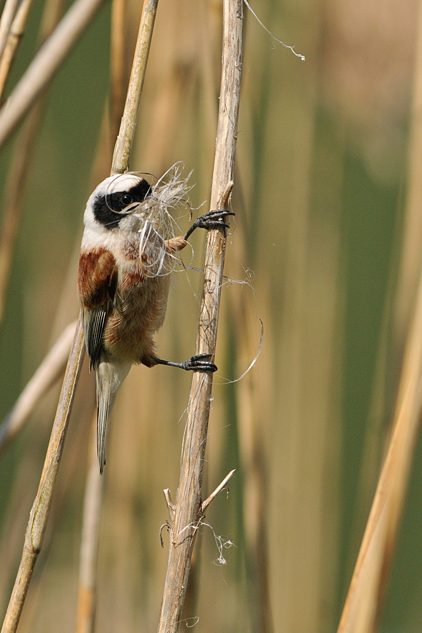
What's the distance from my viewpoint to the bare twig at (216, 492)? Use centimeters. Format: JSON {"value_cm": 24.7}
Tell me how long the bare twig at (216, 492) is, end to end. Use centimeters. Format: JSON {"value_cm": 1.7}
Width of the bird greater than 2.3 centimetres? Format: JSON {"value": true}
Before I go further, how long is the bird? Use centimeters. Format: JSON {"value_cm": 11.3}
